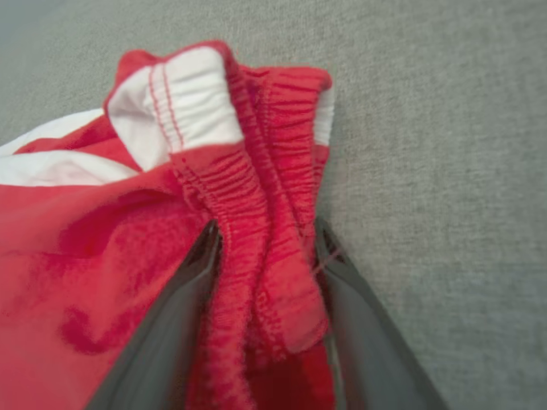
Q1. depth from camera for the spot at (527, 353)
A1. 7.0 centimeters

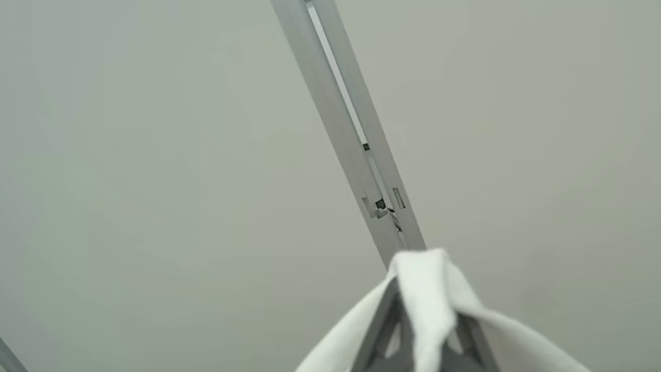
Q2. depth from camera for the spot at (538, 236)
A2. 72.6 centimeters

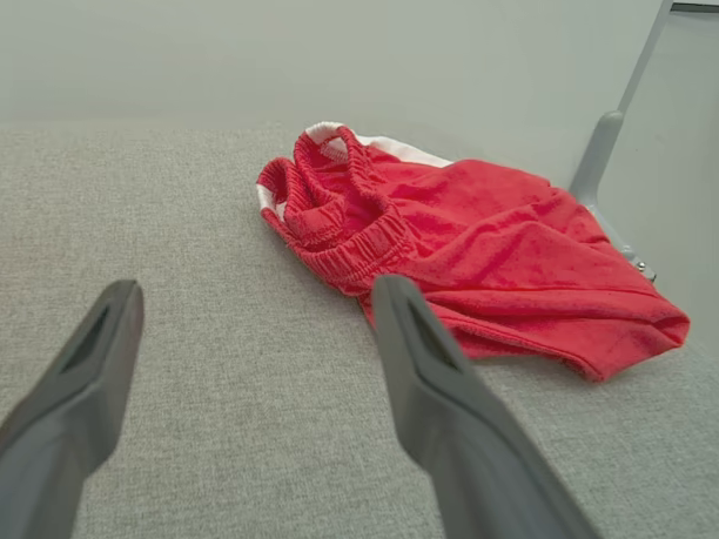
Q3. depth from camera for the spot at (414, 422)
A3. 8.8 centimeters

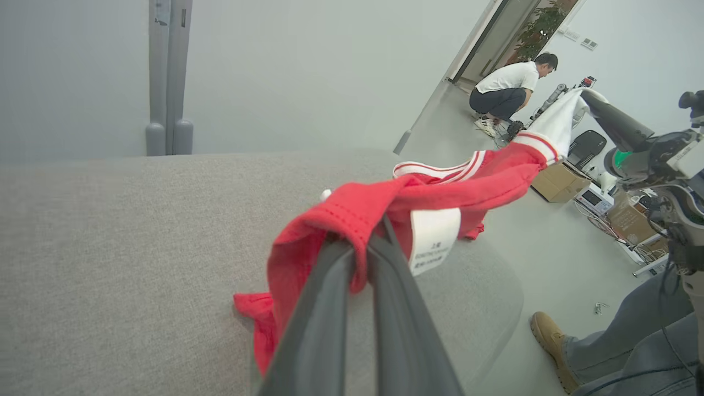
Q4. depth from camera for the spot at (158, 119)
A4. 62.4 centimeters

